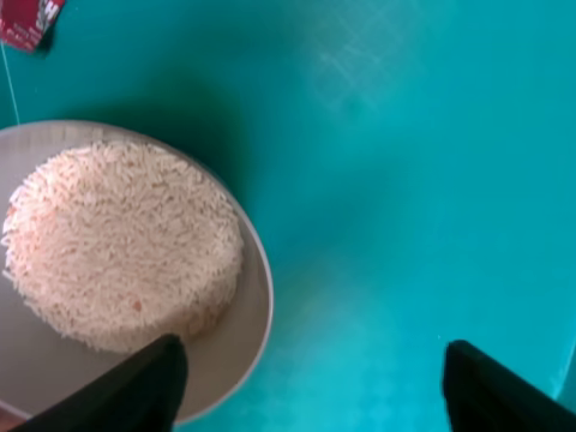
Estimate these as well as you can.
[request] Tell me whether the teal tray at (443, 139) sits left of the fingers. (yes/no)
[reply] No
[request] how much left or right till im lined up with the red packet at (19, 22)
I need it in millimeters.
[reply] Should be 107 mm to the left.
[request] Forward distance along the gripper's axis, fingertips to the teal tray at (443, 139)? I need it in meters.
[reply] I'd say 0.104 m.
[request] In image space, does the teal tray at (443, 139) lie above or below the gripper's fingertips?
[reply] The teal tray at (443, 139) appears above the gripper's fingertips in the image.
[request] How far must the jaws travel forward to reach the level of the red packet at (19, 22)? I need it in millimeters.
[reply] 86 mm along the approach axis.
